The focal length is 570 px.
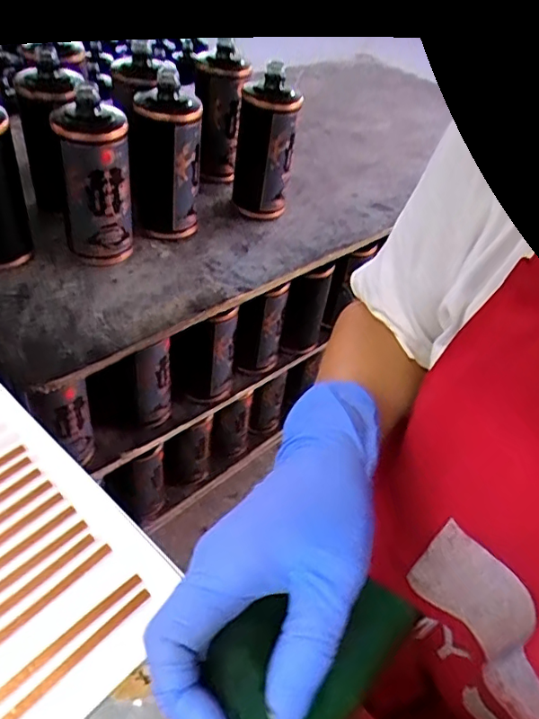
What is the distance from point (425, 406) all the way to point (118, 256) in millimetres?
498

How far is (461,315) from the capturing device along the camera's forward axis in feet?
0.94

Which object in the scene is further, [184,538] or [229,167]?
[184,538]

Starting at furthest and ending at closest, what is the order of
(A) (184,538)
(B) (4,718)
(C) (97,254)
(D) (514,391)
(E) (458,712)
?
(A) (184,538) → (C) (97,254) → (E) (458,712) → (B) (4,718) → (D) (514,391)

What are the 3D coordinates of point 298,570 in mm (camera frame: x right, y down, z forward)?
(11, 80, 214)

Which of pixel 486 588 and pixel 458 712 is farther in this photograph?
pixel 458 712

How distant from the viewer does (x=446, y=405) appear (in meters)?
0.28

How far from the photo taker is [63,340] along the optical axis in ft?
1.95

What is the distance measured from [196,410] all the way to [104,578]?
0.48 metres

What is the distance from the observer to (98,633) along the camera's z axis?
11.96 inches

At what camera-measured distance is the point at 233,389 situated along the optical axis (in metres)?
0.84

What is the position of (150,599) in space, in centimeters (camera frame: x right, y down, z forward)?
(-6.7, 13.5, 31.7)

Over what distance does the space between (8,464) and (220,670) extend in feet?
0.74

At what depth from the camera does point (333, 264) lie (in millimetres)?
829

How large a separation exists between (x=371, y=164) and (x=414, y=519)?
816mm

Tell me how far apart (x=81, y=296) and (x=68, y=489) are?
1.091 ft

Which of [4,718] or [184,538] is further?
[184,538]

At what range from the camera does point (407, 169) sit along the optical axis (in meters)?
0.99

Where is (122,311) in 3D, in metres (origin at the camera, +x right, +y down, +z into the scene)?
(-0.163, -0.053, 0.626)

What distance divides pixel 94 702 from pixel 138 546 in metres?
0.08

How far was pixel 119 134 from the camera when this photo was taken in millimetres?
639

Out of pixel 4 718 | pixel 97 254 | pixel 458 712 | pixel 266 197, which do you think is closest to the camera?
pixel 4 718

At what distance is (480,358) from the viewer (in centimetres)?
25.7
